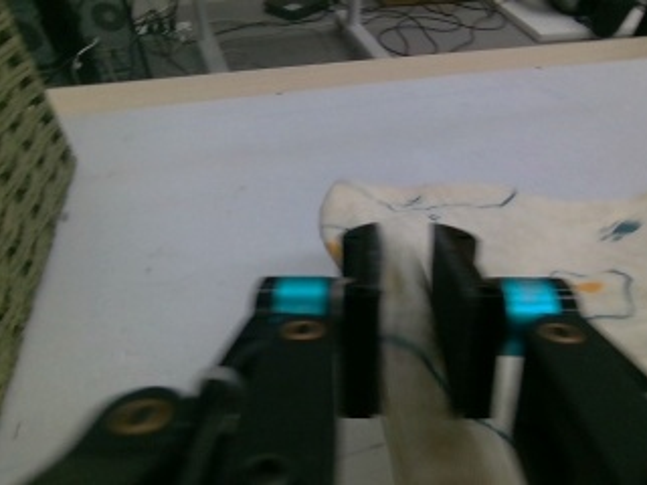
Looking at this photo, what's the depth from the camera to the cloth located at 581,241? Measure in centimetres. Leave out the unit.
19.6
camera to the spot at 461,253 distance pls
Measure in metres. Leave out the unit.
0.095
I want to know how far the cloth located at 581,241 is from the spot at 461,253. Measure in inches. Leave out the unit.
5.4
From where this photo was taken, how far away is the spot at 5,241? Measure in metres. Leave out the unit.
0.171
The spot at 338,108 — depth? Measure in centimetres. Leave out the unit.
28.4
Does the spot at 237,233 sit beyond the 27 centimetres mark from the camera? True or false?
false
